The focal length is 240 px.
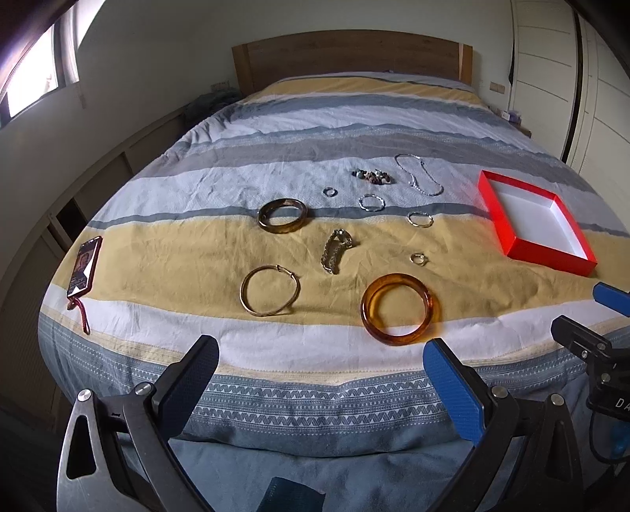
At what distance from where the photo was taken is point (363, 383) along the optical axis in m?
0.182

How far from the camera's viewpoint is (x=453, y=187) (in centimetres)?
38.0

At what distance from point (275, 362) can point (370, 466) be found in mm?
129

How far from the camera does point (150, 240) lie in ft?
1.098

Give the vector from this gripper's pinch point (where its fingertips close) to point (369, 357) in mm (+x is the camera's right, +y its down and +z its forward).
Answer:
(46, 46, 78)

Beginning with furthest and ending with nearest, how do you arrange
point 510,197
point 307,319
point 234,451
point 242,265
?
point 510,197 > point 242,265 > point 307,319 > point 234,451

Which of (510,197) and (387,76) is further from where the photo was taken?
(387,76)

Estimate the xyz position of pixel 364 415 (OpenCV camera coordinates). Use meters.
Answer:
(0.033, 0.112, 0.158)

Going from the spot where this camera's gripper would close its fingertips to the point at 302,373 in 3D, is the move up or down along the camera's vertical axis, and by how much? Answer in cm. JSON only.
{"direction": "down", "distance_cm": 6.1}

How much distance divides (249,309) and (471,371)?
227 millimetres

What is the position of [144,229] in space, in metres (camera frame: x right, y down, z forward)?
(-0.323, -0.072, 0.358)

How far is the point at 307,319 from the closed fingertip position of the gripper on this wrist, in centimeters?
11.4

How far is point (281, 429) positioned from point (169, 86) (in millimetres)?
2049

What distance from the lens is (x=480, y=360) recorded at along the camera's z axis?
0.183 m

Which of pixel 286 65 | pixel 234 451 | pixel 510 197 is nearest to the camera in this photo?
pixel 234 451

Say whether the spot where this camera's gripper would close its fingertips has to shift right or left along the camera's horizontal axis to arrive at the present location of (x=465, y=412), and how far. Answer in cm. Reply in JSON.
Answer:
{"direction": "right", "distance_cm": 4.9}

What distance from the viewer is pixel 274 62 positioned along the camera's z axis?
4.256ft

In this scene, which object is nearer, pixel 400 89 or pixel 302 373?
pixel 302 373

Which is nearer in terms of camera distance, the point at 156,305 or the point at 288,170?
the point at 156,305

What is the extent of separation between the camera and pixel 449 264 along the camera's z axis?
26.5 cm

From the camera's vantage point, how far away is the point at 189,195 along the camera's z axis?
420 mm

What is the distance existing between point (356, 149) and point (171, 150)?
24.82 inches

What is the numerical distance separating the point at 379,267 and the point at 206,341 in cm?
21.4

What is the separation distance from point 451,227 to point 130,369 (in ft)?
1.471

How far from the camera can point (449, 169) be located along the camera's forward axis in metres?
0.422

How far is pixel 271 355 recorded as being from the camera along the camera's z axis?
0.217 metres

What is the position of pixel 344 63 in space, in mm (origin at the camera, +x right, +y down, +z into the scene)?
(178, -1485, 1288)
